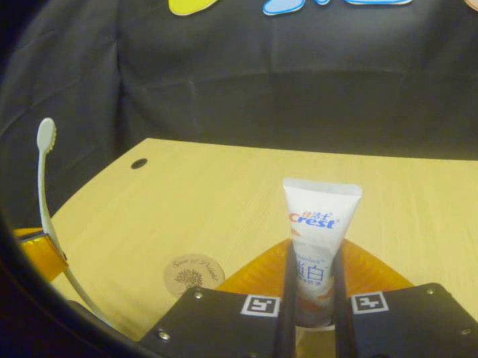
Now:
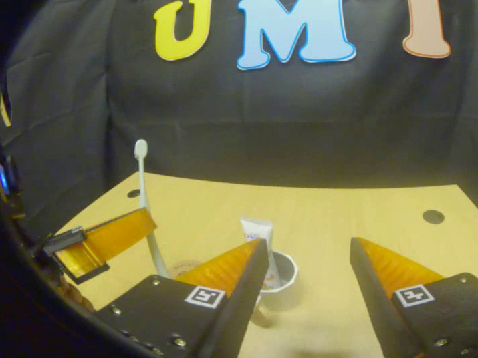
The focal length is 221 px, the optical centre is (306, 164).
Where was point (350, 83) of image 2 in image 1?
[407, 29]
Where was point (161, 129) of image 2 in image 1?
[174, 89]
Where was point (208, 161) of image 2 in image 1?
[228, 123]
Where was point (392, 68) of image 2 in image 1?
[450, 22]
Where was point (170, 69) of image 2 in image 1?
[185, 24]
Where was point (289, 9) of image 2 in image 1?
out of view
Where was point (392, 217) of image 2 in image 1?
[457, 196]
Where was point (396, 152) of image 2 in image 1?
[455, 118]
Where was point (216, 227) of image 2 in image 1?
[234, 204]
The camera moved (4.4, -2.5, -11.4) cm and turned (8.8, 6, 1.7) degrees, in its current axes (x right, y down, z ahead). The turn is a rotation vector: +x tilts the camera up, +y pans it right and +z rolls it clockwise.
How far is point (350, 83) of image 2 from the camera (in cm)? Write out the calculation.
Same point in image 1: (407, 29)
Lens distortion: too large to triangulate
Estimated depth ≈ 52.4 cm
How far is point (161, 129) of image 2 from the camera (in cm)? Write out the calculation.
Same point in image 1: (174, 89)
Lens distortion: too large to triangulate
Estimated depth ≈ 70.9 cm
